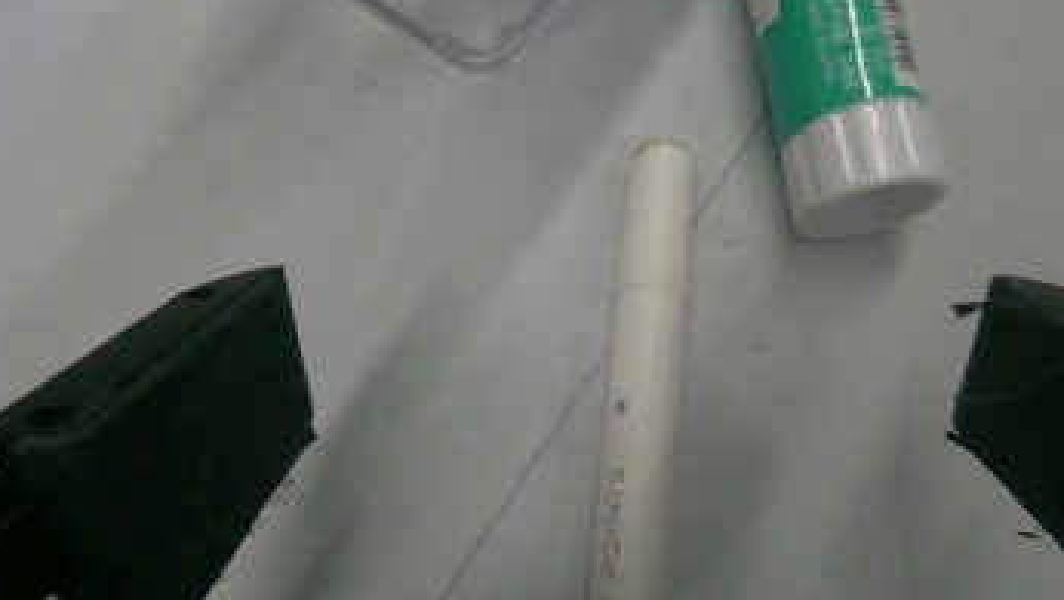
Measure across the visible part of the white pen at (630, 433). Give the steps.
Physical size ≈ 1.2 cm
Opposite edges: (604, 432), (675, 437)
Size in pixels = √((675 - 604)² + (437 - 432)²) = 71 px
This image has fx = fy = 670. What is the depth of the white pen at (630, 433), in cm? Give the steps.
Distance = focal length × physical size / size in pixels = 670 × 1.2 / 71 = 11.3 cm
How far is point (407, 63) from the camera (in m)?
0.13
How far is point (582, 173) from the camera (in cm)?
12.7
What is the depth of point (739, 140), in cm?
12.9
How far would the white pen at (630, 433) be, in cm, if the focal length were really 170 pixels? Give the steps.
Distance = focal length × physical size / size in pixels = 170 × 1.2 / 71 = 2.9 cm
